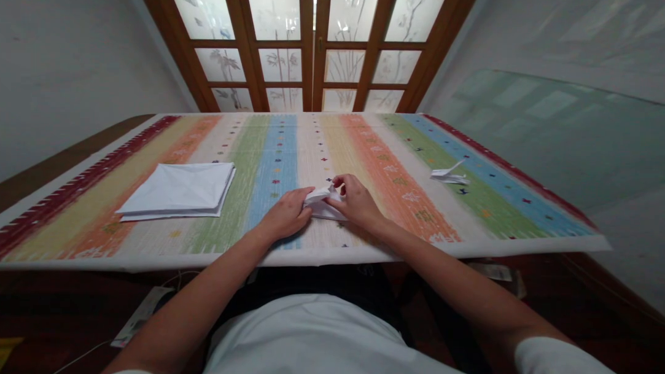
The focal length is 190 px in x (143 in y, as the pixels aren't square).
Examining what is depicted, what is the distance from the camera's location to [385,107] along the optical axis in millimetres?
2253

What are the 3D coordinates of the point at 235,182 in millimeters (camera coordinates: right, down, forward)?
(-267, -16, 495)

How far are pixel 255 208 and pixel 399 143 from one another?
590 millimetres

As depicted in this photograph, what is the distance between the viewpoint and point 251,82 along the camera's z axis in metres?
1.798

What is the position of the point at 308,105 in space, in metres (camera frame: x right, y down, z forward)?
(-0.297, -1.305, 2.211)

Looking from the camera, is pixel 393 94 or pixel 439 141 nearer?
pixel 439 141

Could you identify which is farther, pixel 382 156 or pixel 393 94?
pixel 393 94

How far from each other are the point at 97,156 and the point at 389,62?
233.4cm

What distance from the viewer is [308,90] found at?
2.019 meters

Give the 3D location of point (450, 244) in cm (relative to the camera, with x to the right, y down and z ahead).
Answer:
(23.3, 15.1, 42.7)

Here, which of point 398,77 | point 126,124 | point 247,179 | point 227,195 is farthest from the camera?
point 398,77

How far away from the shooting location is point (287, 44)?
1595 millimetres

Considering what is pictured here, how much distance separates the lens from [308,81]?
1.936 metres

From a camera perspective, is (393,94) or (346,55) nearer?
(346,55)

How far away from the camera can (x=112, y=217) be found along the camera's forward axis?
1.240 ft

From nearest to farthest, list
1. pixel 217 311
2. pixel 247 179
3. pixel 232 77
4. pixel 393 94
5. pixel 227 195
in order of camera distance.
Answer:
pixel 217 311
pixel 227 195
pixel 247 179
pixel 232 77
pixel 393 94

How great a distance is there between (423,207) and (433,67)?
2336 millimetres

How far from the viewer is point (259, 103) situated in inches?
79.65

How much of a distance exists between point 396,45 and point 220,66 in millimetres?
1687

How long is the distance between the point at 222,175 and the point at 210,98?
2282 mm

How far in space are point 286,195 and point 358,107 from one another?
229.4 centimetres

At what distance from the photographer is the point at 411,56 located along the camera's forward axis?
182.6 cm

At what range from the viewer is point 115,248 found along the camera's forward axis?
334mm
